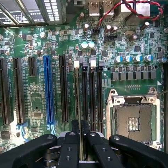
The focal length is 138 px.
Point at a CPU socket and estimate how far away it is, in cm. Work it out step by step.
Position in the image: (134, 122)
Edges: (106, 119), (160, 117)
Size in pixels = √((160 - 106)² + (119 - 117)²) = 54 px
True size ≈ 7.9 cm
Depth = focal length × true size / size in pixels = 138 × 7.9 / 54 = 20.2 cm
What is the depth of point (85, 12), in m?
0.184
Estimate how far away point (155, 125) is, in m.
0.196
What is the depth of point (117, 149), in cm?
9.7
